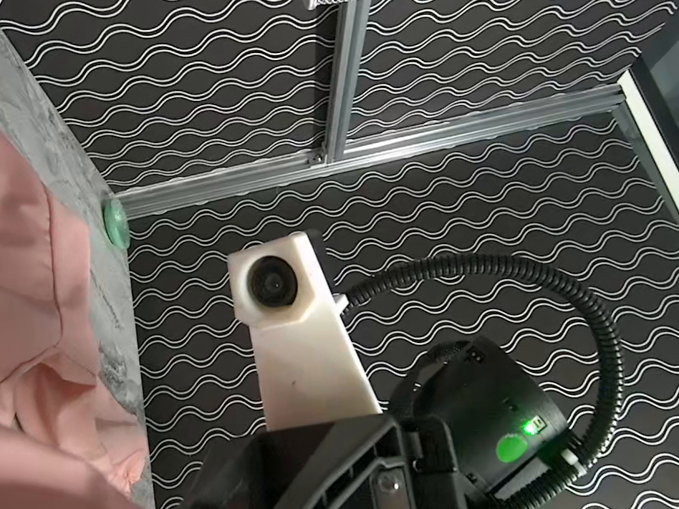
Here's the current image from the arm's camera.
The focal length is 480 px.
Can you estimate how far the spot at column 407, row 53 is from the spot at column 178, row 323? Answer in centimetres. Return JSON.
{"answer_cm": 53.0}
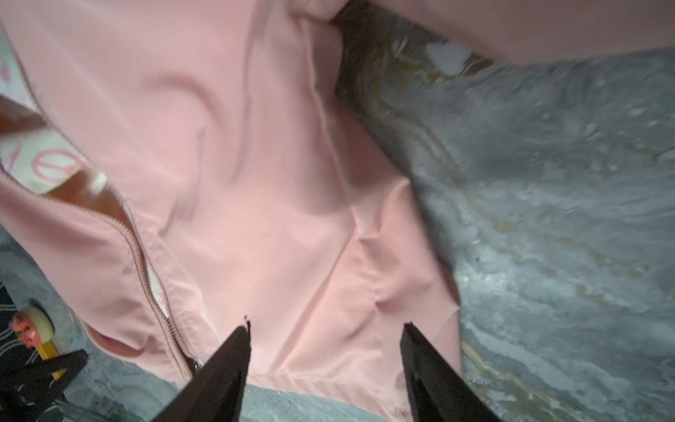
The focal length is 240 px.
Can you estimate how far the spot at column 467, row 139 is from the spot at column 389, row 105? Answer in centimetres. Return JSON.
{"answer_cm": 4.6}
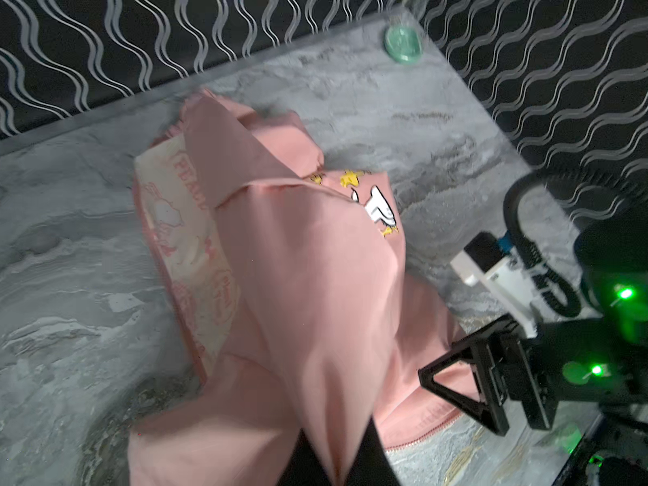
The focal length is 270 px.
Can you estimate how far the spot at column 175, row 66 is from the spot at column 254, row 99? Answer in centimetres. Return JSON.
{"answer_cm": 11.8}
